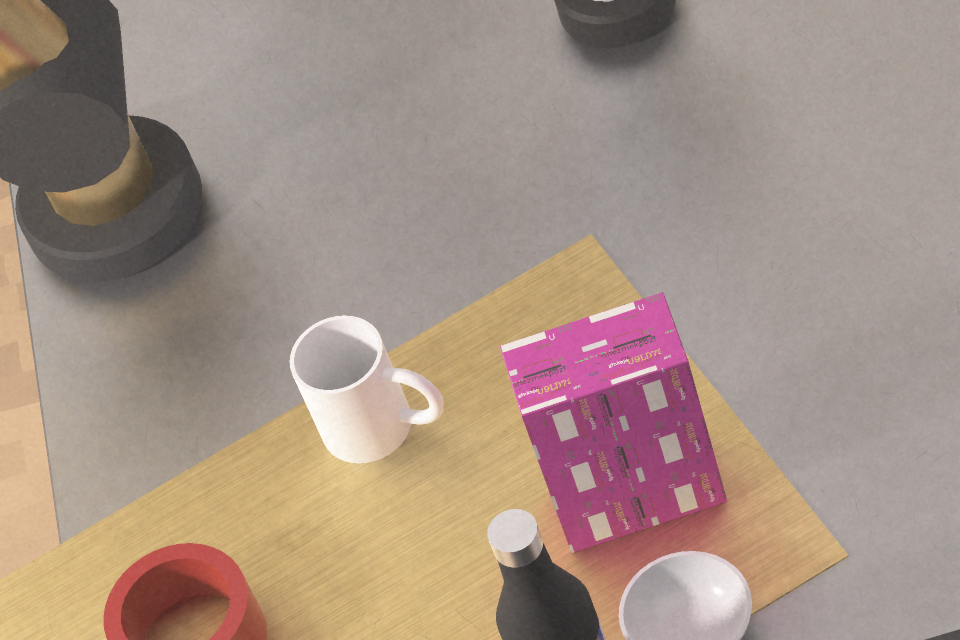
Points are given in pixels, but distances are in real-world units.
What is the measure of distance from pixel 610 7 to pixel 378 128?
0.199 m

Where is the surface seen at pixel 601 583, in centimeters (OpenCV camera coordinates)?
(8.1, 17.6, 199.0)

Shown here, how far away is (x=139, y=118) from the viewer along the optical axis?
7.518 feet

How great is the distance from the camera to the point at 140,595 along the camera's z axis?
2.026m

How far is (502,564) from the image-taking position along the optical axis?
1.761 metres

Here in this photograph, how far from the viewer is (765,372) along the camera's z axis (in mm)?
2065

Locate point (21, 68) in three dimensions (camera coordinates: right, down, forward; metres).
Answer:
(-0.323, -0.177, 2.101)

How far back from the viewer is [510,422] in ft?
6.840

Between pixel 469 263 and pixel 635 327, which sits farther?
pixel 469 263

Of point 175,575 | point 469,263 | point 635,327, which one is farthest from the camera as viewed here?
point 469,263

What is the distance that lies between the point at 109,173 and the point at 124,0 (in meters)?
0.299

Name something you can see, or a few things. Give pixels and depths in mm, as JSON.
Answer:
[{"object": "box", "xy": [615, 422], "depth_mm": 1909}]

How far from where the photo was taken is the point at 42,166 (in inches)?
84.71

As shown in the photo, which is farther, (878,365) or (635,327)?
(878,365)

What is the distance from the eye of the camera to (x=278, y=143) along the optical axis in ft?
7.521

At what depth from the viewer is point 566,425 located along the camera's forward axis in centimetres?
189.9

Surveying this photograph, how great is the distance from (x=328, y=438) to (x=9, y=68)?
344 millimetres

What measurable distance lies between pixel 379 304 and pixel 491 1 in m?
0.296
